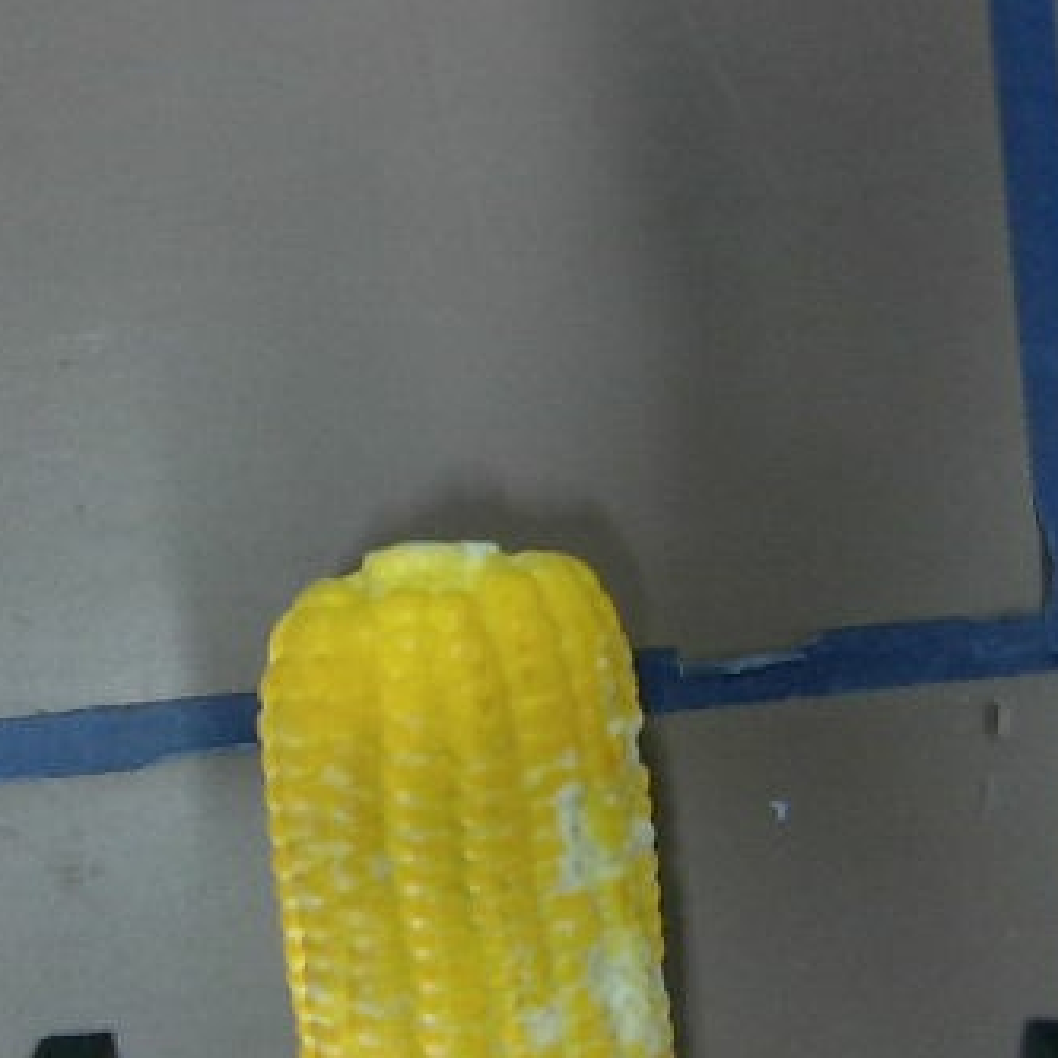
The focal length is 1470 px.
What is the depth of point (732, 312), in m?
0.222
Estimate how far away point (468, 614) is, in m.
0.184
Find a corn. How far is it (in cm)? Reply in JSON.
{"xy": [459, 808], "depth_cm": 17.9}
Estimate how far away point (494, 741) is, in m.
0.180
